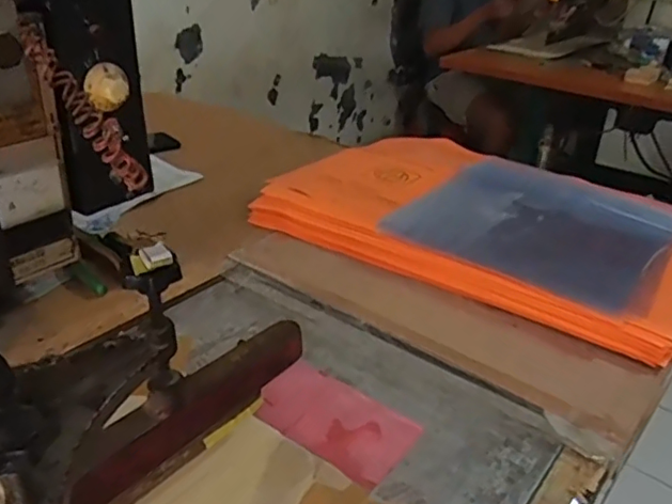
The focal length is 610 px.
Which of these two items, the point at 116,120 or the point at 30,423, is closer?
the point at 30,423

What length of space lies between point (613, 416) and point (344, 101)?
2374 millimetres

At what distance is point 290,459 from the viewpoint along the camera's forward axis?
0.47 metres

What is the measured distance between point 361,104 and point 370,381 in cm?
243.8

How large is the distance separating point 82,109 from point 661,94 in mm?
2040

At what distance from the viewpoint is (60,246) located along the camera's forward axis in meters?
0.59

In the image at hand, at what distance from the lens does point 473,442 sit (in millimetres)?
500

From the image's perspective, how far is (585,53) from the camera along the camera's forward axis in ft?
8.01

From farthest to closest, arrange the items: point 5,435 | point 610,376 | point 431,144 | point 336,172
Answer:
point 431,144
point 336,172
point 610,376
point 5,435

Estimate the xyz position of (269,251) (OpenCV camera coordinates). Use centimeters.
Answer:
(-8.1, -0.1, 74.3)

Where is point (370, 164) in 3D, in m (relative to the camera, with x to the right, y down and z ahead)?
(0.051, -0.131, 0.920)

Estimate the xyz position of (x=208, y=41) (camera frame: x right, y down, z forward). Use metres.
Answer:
(-0.431, -0.715, 2.055)

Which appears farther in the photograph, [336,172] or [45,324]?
[336,172]

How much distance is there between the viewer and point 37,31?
1.585 feet

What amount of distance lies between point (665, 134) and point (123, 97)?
2.53 meters

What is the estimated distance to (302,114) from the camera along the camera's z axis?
8.417ft

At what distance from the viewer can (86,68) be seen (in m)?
0.55

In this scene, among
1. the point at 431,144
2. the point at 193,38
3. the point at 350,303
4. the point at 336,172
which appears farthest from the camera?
the point at 193,38

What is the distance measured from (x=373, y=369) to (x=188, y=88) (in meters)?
1.71

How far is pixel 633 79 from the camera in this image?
2171 mm

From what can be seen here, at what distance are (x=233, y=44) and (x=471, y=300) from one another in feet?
5.73

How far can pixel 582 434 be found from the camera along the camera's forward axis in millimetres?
510

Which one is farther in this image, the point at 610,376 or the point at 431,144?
the point at 431,144
